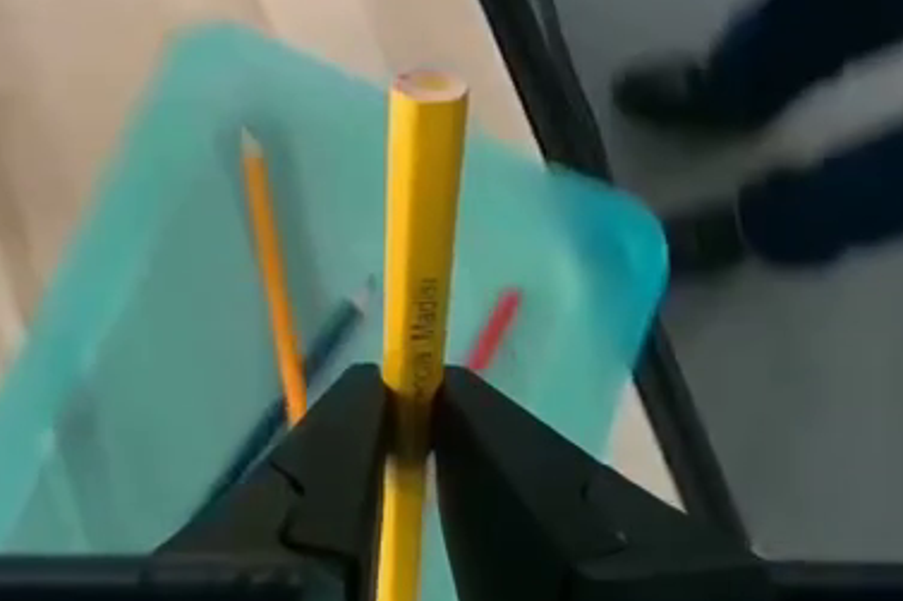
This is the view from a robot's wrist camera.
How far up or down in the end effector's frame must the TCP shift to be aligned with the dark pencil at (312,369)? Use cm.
The TCP, moving up or down in the gripper's frame to center on the dark pencil at (312,369), needs to go 8.9 cm down.
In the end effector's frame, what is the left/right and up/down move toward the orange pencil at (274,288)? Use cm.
The gripper should go 4.1 cm to the left and 5.8 cm down.
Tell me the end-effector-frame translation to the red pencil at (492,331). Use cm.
Using the gripper's own axes, the move from the fingertips to the red pencil at (492,331) is 4.8 cm to the right, 8.0 cm down and 20.1 cm forward.
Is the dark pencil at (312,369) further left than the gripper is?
yes
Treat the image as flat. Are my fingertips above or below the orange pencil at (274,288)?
The fingertips appear below the orange pencil at (274,288) in the image.
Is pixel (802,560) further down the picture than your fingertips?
Yes.
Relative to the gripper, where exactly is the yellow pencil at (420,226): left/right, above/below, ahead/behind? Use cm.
0.2 cm to the left, 2.9 cm up and 1.0 cm back.
